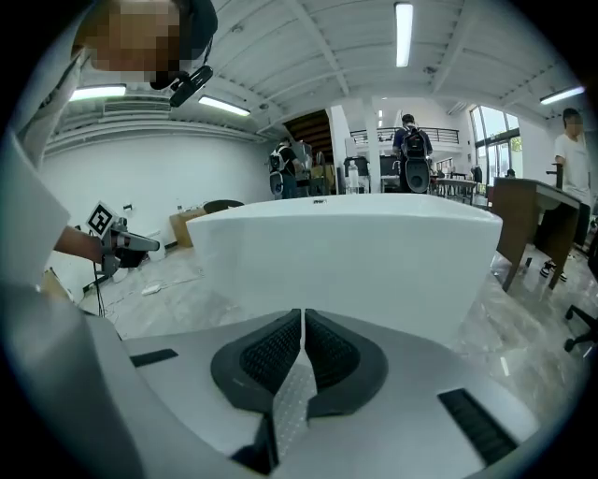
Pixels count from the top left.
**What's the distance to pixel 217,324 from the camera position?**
0.69 m.

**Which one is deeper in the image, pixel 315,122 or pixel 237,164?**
Pixel 237,164.

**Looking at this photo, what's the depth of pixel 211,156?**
3.04 m.

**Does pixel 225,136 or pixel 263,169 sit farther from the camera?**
Pixel 263,169.

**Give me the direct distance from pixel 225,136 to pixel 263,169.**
1.80 m.

